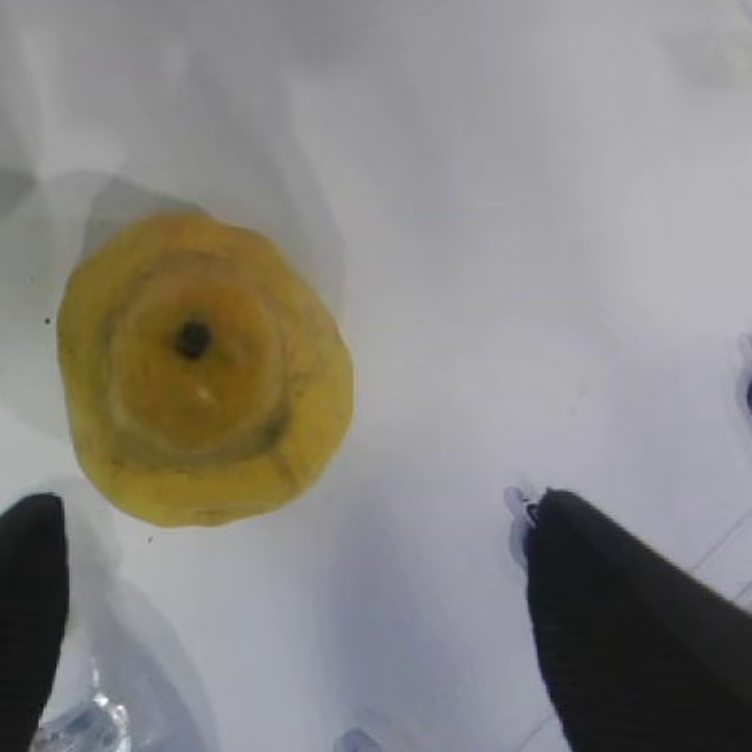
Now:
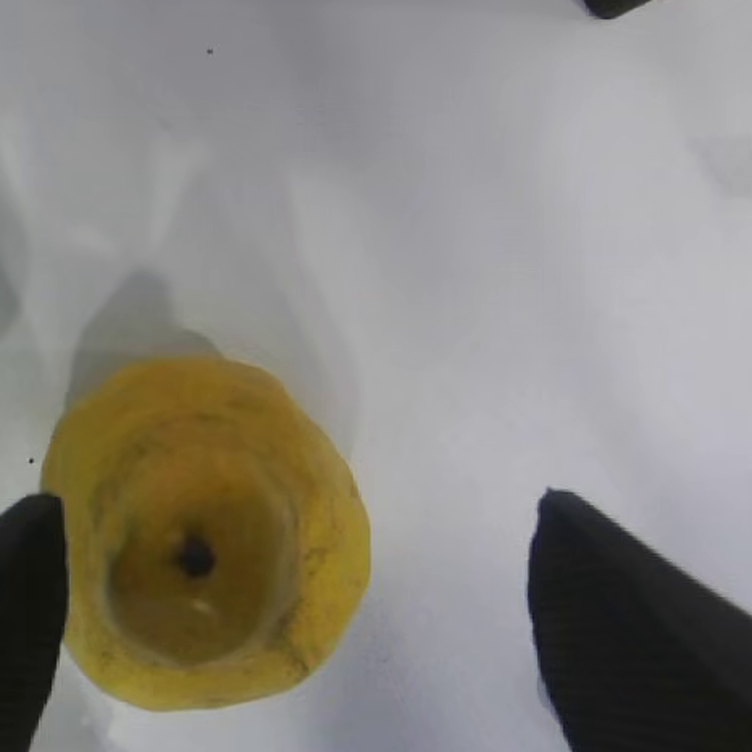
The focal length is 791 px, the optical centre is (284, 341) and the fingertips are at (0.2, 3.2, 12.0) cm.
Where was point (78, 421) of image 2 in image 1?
[89, 268]
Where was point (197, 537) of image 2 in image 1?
[195, 323]
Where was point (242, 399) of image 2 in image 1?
[236, 244]
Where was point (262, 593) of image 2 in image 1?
[254, 382]
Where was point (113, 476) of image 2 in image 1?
[122, 302]
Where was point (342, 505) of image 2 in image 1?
[326, 344]
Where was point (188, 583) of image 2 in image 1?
[188, 365]
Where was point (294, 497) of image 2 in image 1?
[282, 321]
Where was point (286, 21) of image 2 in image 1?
out of view
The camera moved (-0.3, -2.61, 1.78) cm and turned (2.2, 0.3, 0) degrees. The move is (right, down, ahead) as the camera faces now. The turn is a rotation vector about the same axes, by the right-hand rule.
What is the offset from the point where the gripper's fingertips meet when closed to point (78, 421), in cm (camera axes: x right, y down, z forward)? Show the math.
Match in image 1: (89, 268)
Lens distortion: small
Corrected for the turn = (89, 268) rotated by (-2.2, -0.3, 0) degrees = (85, 298)
Shift in y = 298 - 421 = -123 px
Pixels from centre = 298 - 341 = -43 px
Depth = (focal length * move down - pixels from centre * move ahead) / shift = (791 * (-2.61) - (-43) * 1.78) / (-123) = (-2064.51 - (-76.54)) / (-123) = -1987.97 / (-123) = 16.2 cm
Right of the camera = (x - centre x) * depth / focal length = (78 - 284) * 16.2 / 791 = -4.2 cm
Down from the camera = (y - centre y) * depth / focal length = (421 - 341) * 16.2 / 791 = 1.6 cm
From the fingertips = (right, down, depth) - fingertips = (-4.2, 1.6, 16.2) - (0.2, 3.2, 12.0) = (-4.4, -1.6, 4.2) cm
Is that point where the fingertips would close? no
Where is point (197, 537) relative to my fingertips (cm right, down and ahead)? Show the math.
Match in image 1: (195, 323)
Lens distortion: small
Corrected for the turn = (195, 323) rotated by (-2.2, -0.3, 0) degrees = (191, 353)
Shift in y = 353 - 537 = -184 px
Pixels from centre = 353 - 341 = 12 px
Depth = (focal length * move down - pixels from centre * move ahead) / shift = (791 * (-2.61) - 12 * 1.78) / (-184) = (-2064.51 - 21.36) / (-184) = -2085.87 / (-184) = 11.3 cm
Right of the camera = (x - centre x) * depth / focal length = (197 - 284) * 11.3 / 791 = -1.2 cm
Down from the camera = (y - centre y) * depth / focal length = (537 - 341) * 11.3 / 791 = 2.8 cm
From the fingertips = (right, down, depth) - fingertips = (-1.2, 2.8, 11.3) - (0.2, 3.2, 12.0) = (-1.4, -0.4, -0.7) cm
Is that point where the fingertips would close? yes
